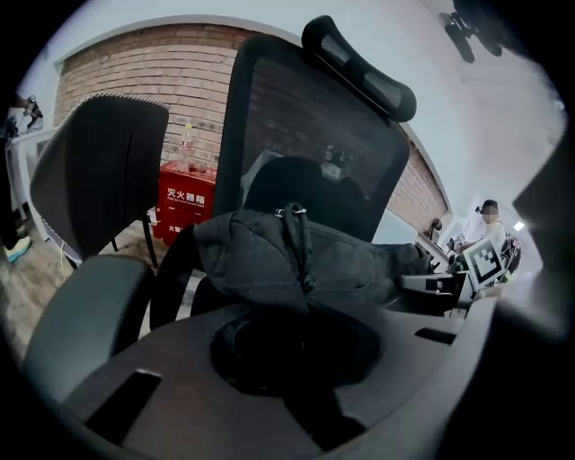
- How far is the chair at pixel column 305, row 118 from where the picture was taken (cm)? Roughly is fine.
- approximately 21 cm
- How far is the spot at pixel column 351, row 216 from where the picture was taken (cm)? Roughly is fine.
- approximately 32 cm
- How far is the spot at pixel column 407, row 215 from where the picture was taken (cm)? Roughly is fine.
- approximately 133 cm
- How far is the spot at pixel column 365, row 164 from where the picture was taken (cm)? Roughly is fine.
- approximately 28 cm
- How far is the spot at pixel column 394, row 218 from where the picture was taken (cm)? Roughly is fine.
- approximately 44 cm
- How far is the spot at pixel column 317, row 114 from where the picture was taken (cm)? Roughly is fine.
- approximately 21 cm
